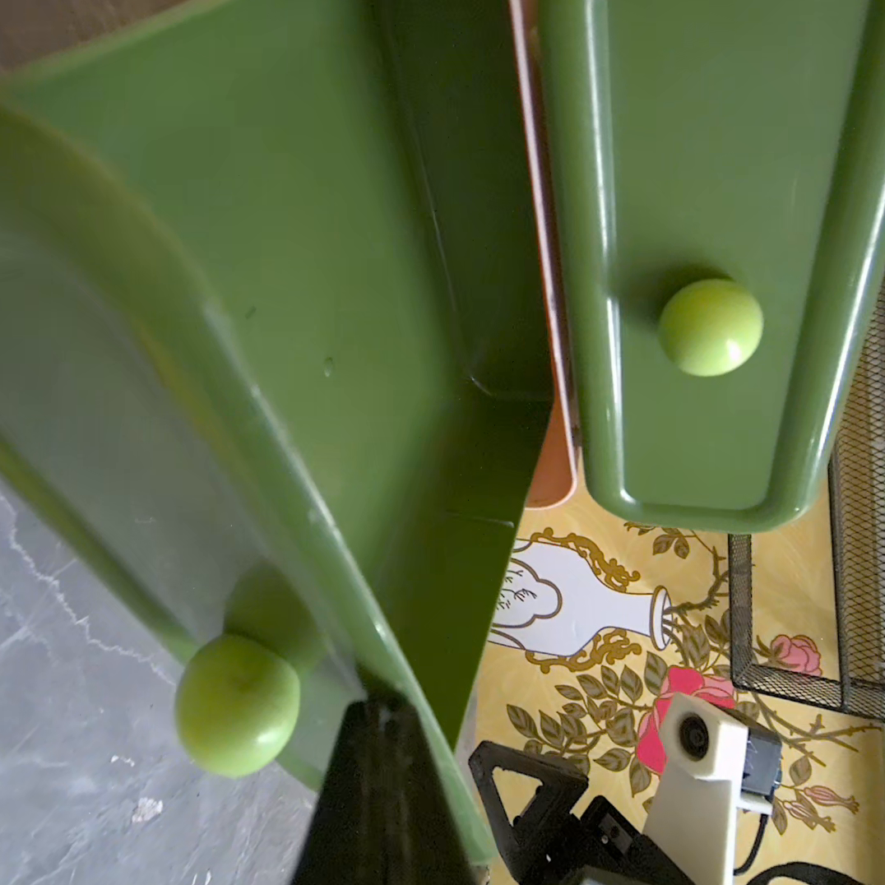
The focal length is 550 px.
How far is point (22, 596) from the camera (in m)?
0.17
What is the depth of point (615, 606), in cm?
65.6
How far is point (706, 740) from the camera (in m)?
0.27
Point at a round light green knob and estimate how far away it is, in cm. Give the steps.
Position in the image: (709, 324)
Edges: (676, 293), (744, 361)
Span in pixels = √((744 − 676)² + (361 − 293)²) = 96 px
Actual span ≈ 2.4 cm
Depth = focal length × actual span ÷ span in pixels = 550 × 2.4 ÷ 96 = 13.8 cm
